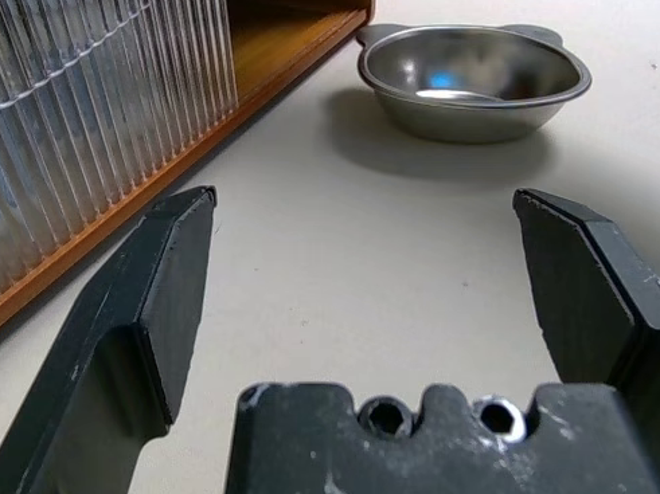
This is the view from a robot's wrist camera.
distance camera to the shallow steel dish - 38 cm.
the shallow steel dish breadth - 14 cm.
